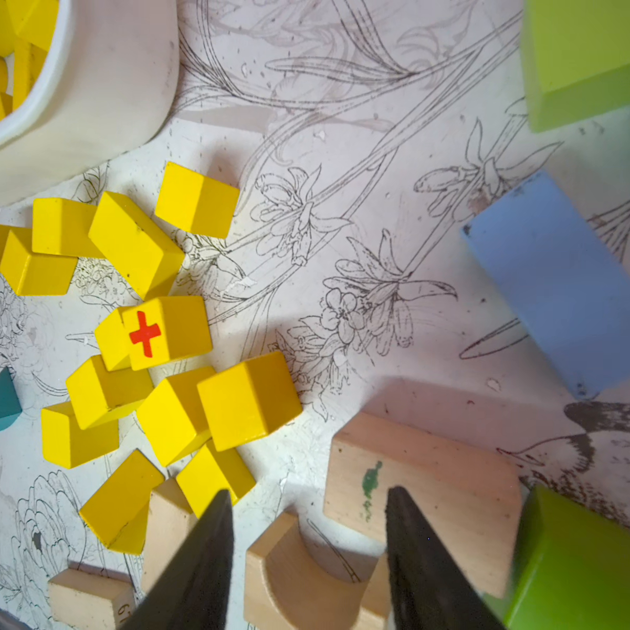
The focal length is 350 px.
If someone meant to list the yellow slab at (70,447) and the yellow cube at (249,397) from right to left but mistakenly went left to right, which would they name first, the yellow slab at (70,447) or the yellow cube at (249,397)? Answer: the yellow slab
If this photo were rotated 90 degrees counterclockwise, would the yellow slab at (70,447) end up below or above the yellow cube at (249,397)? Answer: below
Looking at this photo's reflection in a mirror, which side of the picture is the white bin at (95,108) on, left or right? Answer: right
